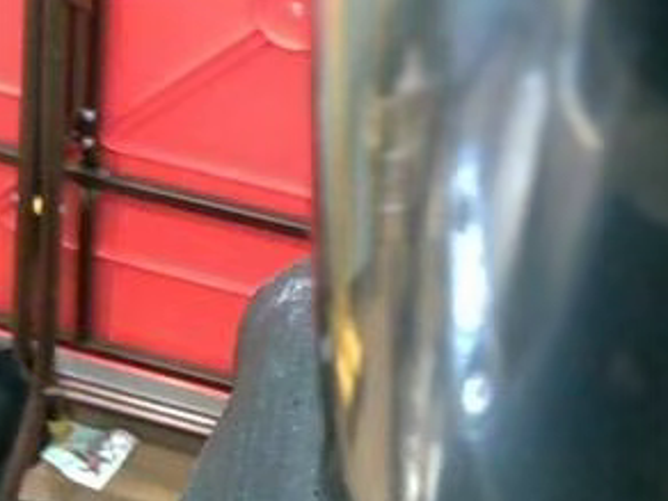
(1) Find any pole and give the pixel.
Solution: (563, 165)
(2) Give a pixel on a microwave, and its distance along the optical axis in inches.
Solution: I can't spot any microwave.
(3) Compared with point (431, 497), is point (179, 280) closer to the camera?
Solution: No.
